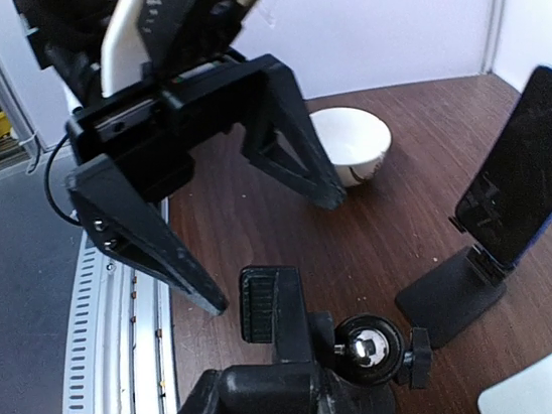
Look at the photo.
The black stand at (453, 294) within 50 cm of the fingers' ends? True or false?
true
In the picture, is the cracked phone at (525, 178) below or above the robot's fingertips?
The cracked phone at (525, 178) appears above the robot's fingertips in the picture.
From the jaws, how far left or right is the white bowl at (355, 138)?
Maybe 12.0 cm to the right.
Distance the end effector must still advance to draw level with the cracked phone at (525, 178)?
12.5 cm from the fingertips.
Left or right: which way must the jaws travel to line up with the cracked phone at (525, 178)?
Pretty sure it's right.
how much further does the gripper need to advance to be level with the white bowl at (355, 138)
Something like 37.5 cm.
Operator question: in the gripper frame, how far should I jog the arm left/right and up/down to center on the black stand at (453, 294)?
Move 18.9 cm to the right and 11.9 cm down.
